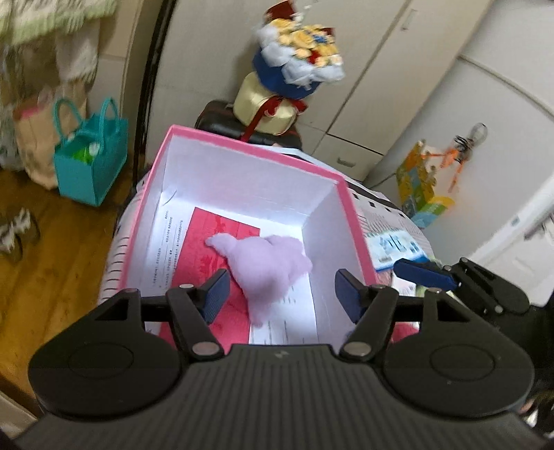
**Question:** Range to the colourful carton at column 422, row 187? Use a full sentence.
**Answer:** The colourful carton at column 422, row 187 has a depth from the camera of 775 millimeters.

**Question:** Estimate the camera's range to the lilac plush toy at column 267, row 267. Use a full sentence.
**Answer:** In camera coordinates, the lilac plush toy at column 267, row 267 has a depth of 269 millimeters.

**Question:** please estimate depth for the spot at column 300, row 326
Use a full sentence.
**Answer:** The camera sees the spot at column 300, row 326 at a depth of 276 millimeters.

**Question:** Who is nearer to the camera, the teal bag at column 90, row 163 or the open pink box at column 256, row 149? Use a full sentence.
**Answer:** For the teal bag at column 90, row 163 versus the open pink box at column 256, row 149, closer to the camera is the open pink box.

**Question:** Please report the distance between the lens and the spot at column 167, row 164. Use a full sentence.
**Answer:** The distance from the camera to the spot at column 167, row 164 is 266 millimeters.

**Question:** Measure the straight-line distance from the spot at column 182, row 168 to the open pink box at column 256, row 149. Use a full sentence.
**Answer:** Going straight from the spot at column 182, row 168 to the open pink box at column 256, row 149 covers 87 millimeters.

